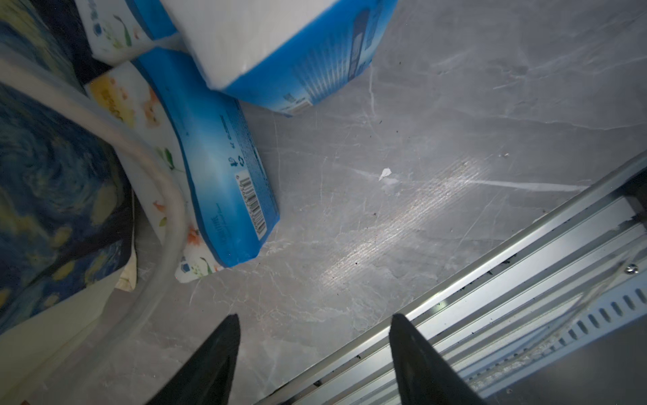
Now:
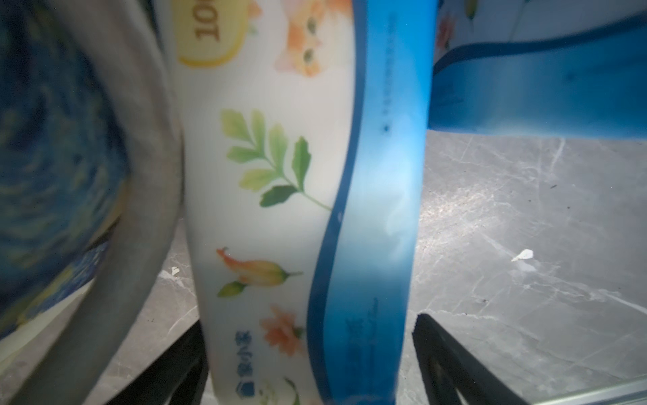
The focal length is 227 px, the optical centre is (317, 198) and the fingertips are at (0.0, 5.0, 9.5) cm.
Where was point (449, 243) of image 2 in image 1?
[333, 182]
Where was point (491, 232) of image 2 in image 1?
[356, 165]
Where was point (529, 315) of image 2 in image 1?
[409, 213]
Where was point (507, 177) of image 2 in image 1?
[349, 127]
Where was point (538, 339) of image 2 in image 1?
[425, 229]
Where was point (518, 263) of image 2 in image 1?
[384, 180]
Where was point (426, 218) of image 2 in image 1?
[312, 172]
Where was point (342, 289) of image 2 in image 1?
[203, 203]
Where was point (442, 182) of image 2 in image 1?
[312, 145]
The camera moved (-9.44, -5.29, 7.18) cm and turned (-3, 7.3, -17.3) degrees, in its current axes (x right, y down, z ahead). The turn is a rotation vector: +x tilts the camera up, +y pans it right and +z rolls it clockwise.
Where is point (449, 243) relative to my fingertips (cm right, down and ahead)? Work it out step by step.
Same point in image 1: (333, 182)
Lens distortion: small
Without the rotation = (333, 182) rotated by (3, -7.3, 17.3) degrees = (310, 171)
Disparity in x = 310 − 449 = -139 px
Pixels from centre = 310 − 317 = -7 px
Depth = (focal length × move right − pixels from centre × move ahead) ÷ disparity = (227 × (-9.44) − (-7) × 7.18) ÷ (-139) = (-2142.88 − (-50.26)) ÷ (-139) = -2092.62 ÷ (-139) = 15.1 cm
Right of the camera ≈ 8.8 cm
Down from the camera ≈ 2.8 cm
Offset = (right, down, depth) − fingertips = (8.8, 2.8, 15.1) − (0.0, 5.0, 9.5) = (8.8, -2.2, 5.6) cm
Between the fingers? no
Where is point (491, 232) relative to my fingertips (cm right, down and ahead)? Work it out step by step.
Same point in image 1: (356, 165)
Lens distortion: small
Without the rotation = (356, 165) rotated by (3, -7.3, 17.3) degrees = (337, 162)
Disparity in x = 337 − 491 = -154 px
Pixels from centre = 337 − 317 = 20 px
Depth = (focal length × move right − pixels from centre × move ahead) ÷ disparity = (227 × (-9.44) − 20 × 7.18) ÷ (-154) = (-2142.88 − 143.6) ÷ (-154) = -2286.48 ÷ (-154) = 14.8 cm
Right of the camera ≈ 11.4 cm
Down from the camera ≈ 2.0 cm
Offset = (right, down, depth) − fingertips = (11.4, 2.0, 14.8) − (0.0, 5.0, 9.5) = (11.4, -3.0, 5.3) cm
Between the fingers? no
